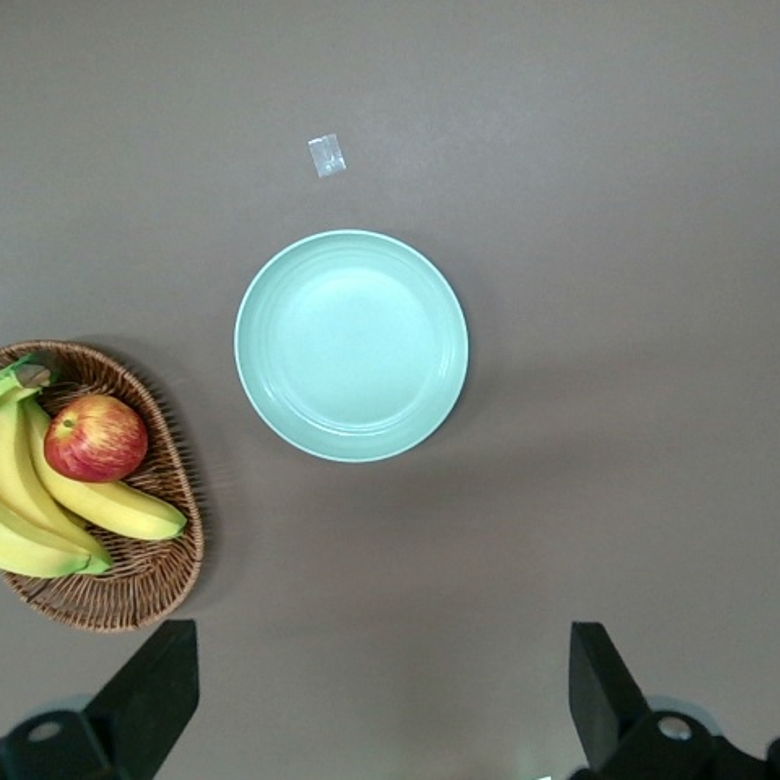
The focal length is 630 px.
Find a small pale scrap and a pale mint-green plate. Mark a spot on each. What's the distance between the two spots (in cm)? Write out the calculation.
Small pale scrap: at (329, 158), depth ~ 52.0 cm
Pale mint-green plate: at (350, 342), depth ~ 54.9 cm
Difference in the image plane ~ 15.0 cm
Depth difference = 54.9 - 52.0 = 2.9 cm
Distance = sqrt(difference in the image plane**2 + depth difference**2) = sqrt(15.0**2 + 2.9**2) = 15.3 cm
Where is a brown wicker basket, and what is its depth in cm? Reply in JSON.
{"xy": [151, 577], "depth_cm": 60.3}
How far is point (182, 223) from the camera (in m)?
0.54
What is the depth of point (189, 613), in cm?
62.2
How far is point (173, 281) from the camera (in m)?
0.55
